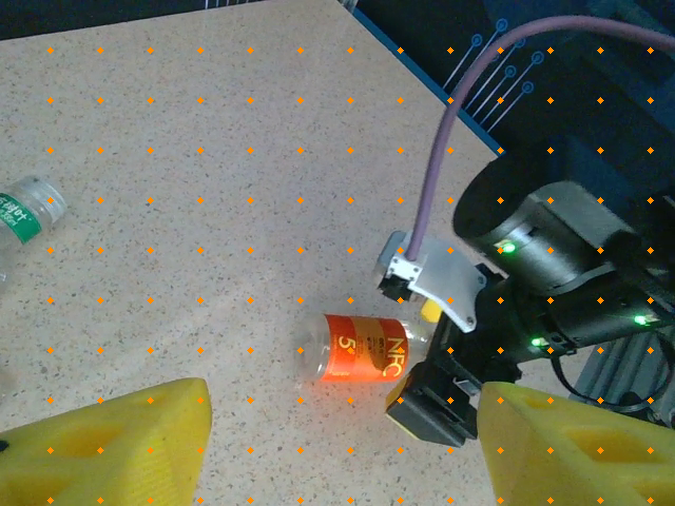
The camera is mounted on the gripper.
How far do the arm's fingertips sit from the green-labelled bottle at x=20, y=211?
33.9cm.
